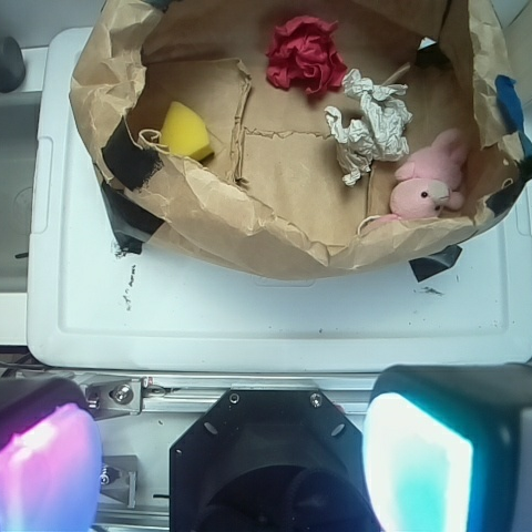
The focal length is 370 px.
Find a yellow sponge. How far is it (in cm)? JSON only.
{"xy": [186, 130], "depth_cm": 26.6}
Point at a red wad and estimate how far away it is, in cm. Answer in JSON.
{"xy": [307, 54], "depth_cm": 25.8}
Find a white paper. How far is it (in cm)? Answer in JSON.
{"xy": [372, 123], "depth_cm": 24.7}
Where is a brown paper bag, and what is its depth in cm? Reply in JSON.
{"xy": [249, 237], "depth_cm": 16.9}
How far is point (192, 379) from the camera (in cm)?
28.5
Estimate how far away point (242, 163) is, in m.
0.290
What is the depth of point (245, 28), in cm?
28.9
